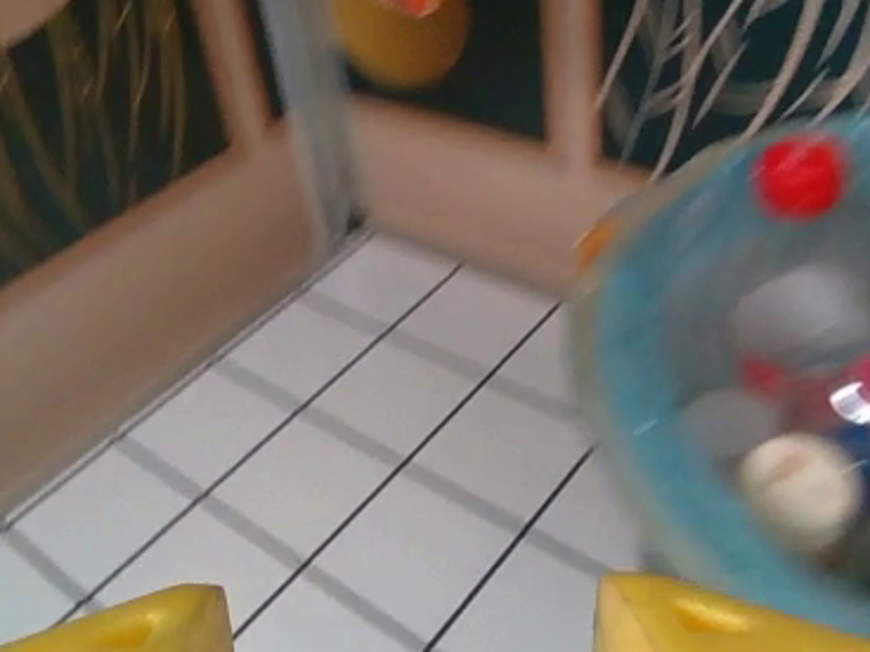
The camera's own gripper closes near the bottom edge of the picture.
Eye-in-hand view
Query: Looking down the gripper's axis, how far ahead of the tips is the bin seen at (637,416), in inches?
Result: 6.2 inches
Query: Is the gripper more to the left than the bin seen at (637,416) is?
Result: Yes
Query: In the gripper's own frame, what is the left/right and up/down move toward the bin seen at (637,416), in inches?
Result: 2.8 inches right, then 3.3 inches down
